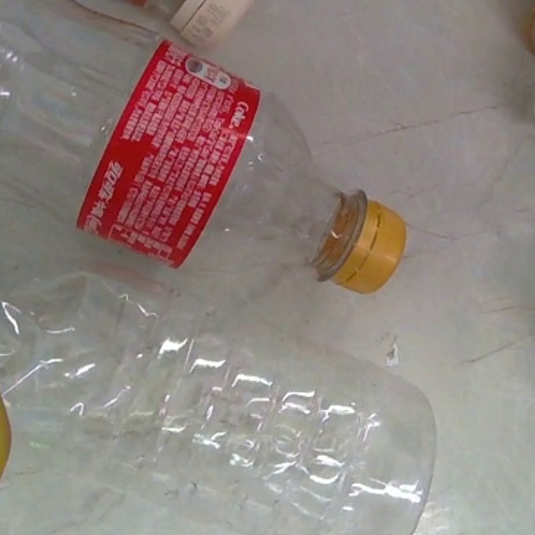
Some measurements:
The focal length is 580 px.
Relative to the yellow cap @ (x=374, y=260), is the camera's pointing error a rightward one? no
If you had to point to where the yellow cap @ (x=374, y=260) is, would you point right or left of centre? right
